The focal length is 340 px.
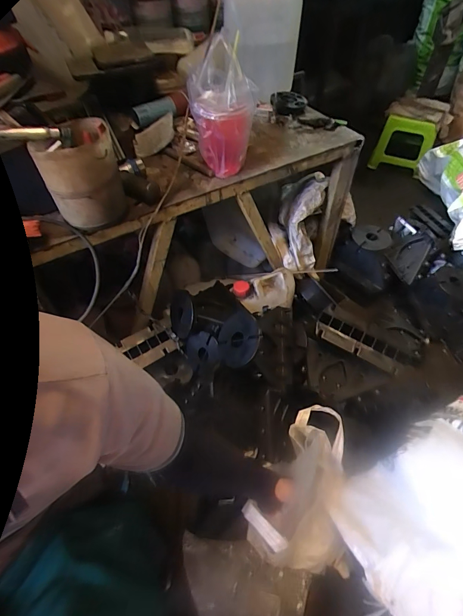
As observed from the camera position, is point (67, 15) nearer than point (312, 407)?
No

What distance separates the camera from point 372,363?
792mm

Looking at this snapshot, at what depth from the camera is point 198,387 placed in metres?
0.749

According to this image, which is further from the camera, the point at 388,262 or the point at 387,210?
the point at 387,210

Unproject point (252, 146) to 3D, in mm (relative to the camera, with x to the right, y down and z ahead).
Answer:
(52, -393, 844)

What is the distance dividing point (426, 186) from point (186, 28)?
4.081 ft

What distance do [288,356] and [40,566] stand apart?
0.583 m

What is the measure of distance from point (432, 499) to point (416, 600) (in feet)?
0.500

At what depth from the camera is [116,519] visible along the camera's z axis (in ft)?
1.549

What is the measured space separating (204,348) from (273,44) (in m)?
0.842

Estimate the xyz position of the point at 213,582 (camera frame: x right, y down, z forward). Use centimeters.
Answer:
(-3.4, 50.4, 62.7)

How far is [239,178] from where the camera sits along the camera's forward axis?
2.524 feet

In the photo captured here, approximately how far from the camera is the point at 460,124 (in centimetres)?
196.2

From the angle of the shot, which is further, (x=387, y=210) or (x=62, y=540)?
(x=387, y=210)

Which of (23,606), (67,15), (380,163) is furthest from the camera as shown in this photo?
(380,163)

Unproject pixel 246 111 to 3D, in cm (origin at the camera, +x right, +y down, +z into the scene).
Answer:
(2.9, -37.6, 66.3)

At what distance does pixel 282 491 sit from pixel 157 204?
602 millimetres

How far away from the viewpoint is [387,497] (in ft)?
2.075

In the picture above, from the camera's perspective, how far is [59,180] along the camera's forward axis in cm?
55.5

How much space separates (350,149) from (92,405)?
89.0cm

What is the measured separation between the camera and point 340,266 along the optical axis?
1.209 metres

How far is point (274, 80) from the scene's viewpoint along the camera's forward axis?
1067 mm

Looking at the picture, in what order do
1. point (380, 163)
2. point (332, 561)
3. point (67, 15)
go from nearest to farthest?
point (332, 561) → point (67, 15) → point (380, 163)
